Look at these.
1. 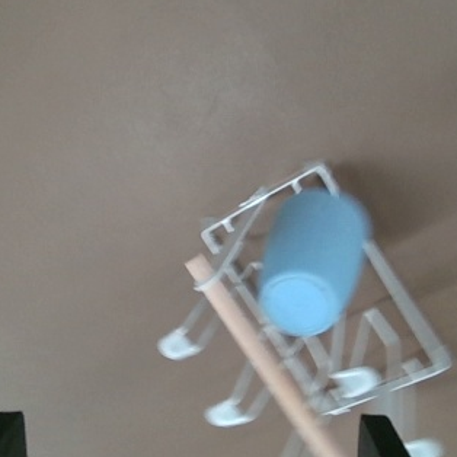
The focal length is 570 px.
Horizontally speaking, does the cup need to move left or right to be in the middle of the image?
left
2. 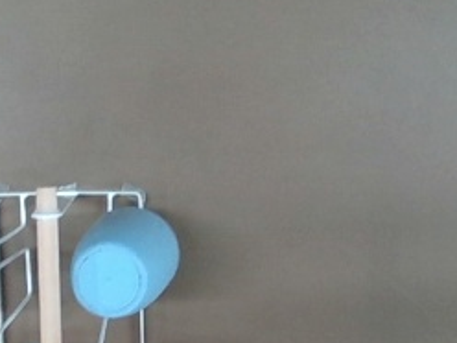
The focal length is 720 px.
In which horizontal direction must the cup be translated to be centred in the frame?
right
